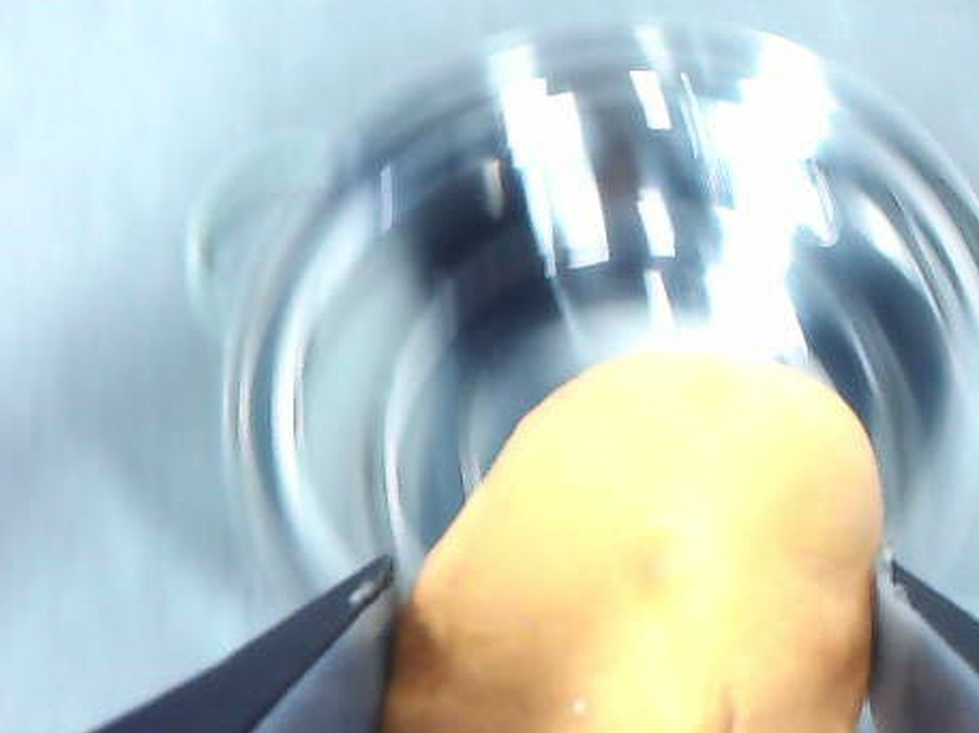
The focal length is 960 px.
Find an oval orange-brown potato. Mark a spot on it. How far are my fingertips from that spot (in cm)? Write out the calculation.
Where the fingertips would meet: at (628, 582), depth ≈ 13.4 cm
Oval orange-brown potato: at (635, 635), depth ≈ 9.8 cm
Ahead = object depth - fingertip depth = 9.8 - 13.4 = -3.6 cm
Right of the fingertips ≈ 0.1 cm
Down from the fingertips ≈ -0.2 cm
Total distance = √(ahead² + right² + down²) = √((-3.6)² + 0.1² + (-0.2)²) = 3.6 cm
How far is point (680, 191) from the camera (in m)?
0.354
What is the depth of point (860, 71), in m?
0.471
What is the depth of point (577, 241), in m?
0.369
